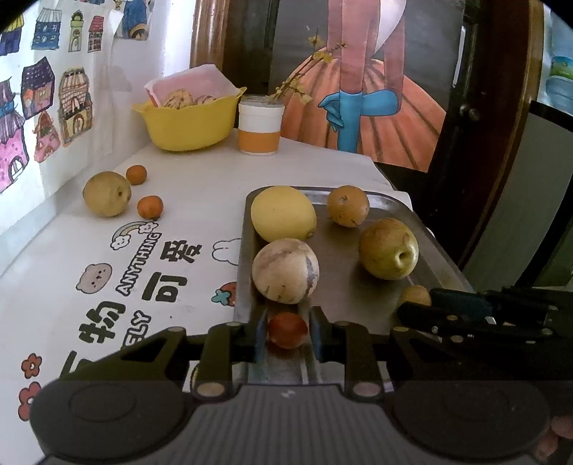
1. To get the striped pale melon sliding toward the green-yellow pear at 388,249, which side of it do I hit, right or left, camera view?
left
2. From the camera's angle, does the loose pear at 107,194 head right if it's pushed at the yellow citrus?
yes
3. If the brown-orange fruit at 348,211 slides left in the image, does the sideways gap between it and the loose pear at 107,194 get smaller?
yes
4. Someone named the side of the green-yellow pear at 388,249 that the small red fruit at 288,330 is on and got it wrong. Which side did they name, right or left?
right
